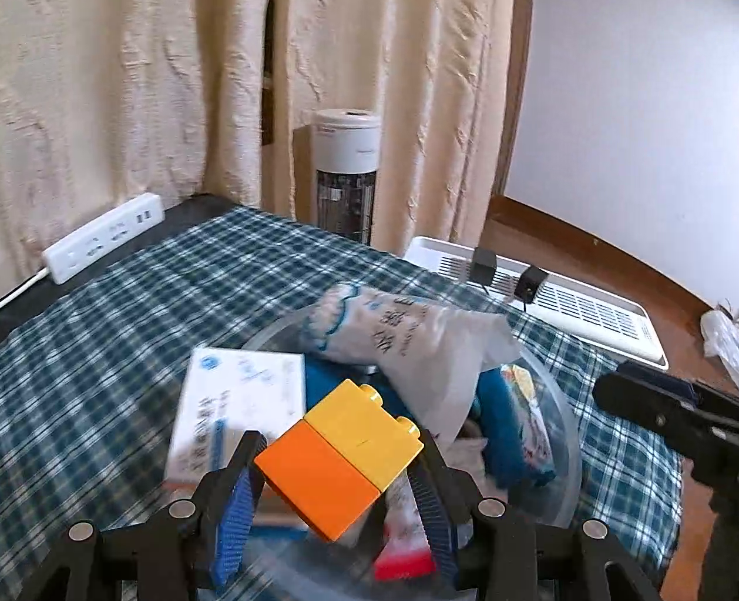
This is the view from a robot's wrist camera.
How distant is the spot at (x=593, y=209) from the white power strip at pixel (x=106, y=237), in centimetres?
259.5

Using depth, how far is the table at pixel (x=44, y=461) from the orange-and-yellow block at pixel (x=343, y=455), in centimetres?
24.5

What is the Euclidean distance between the spot at (x=407, y=112) and the white box at pixel (x=238, y=402), in centimetres?
80.5

Depth of the white box at pixel (x=238, y=402) from the viewer, in centimetres?
16.4

Which is nearer to the camera, would you say: the spot at (x=453, y=424) or the white power strip at pixel (x=106, y=237)?
spot at (x=453, y=424)

distance from camera to the spot at (x=407, y=112), in centimetres?
77.6

Based on this photo, what's the distance between the spot at (x=453, y=424) and the spot at (x=374, y=444), in centimetres?
8.7

